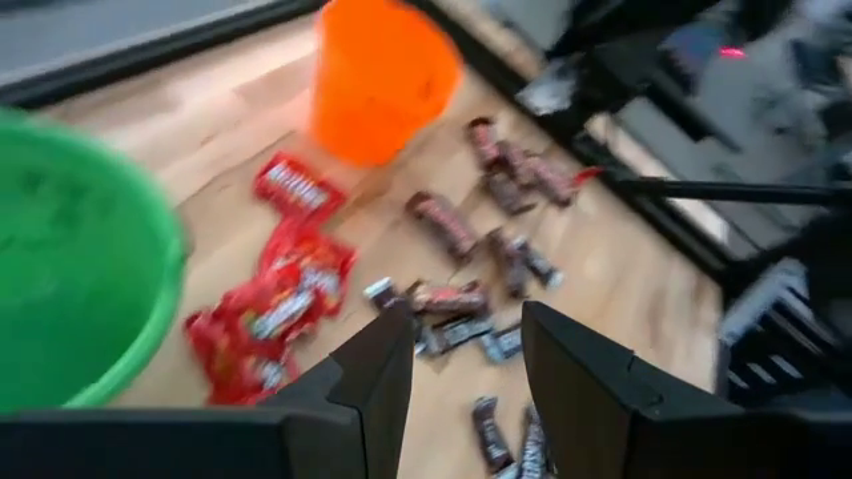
| finger-to-green bucket at (81, 266) gap (cm) | 30 |
